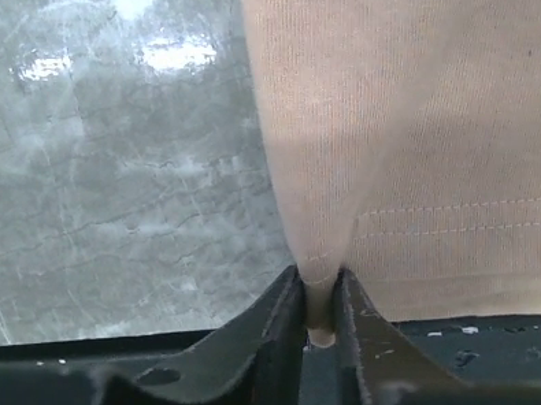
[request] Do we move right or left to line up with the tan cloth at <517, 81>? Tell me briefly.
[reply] The tan cloth at <517, 81> is positioned to the gripper's right.
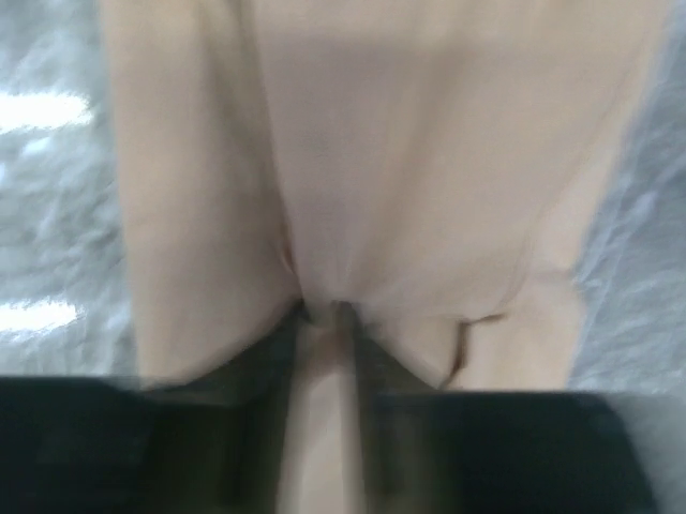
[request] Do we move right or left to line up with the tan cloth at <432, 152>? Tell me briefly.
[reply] The tan cloth at <432, 152> is positioned to the gripper's right.
